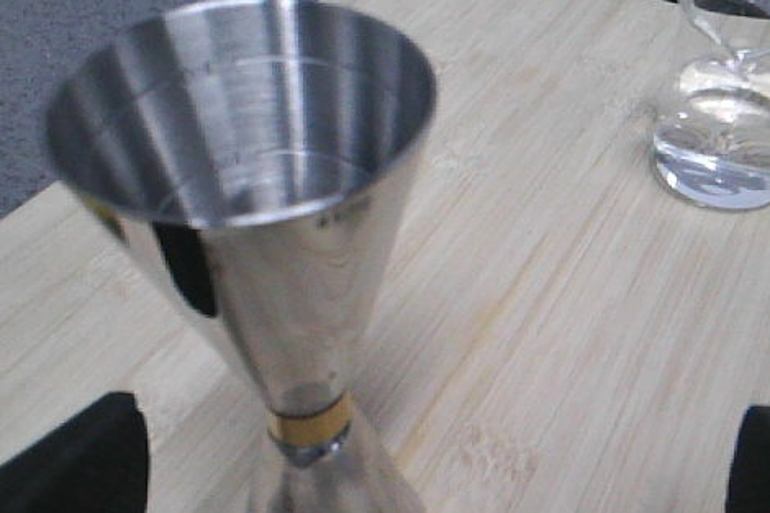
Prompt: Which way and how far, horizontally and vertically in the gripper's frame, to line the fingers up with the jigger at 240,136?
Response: left 3.0 cm; up 4.2 cm

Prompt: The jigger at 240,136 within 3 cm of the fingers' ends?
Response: no

